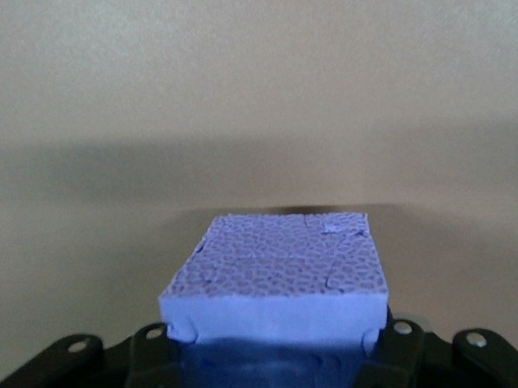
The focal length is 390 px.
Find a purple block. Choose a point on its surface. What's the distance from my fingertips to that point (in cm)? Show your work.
Where the fingertips would meet: at (290, 289), depth ≈ 16.4 cm
Purple block: at (285, 280), depth ≈ 11.3 cm
Forward = object depth - fingertip depth = 11.3 - 16.4 = -5.1 cm
Right of the fingertips ≈ 0.2 cm
Down from the fingertips ≈ -2.1 cm
Distance = √(forward² + right² + down²) = √((-5.1)² + 0.2² + (-2.1)²) = 5.5 cm
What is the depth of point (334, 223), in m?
0.15
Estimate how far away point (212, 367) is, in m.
0.11
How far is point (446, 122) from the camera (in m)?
0.18
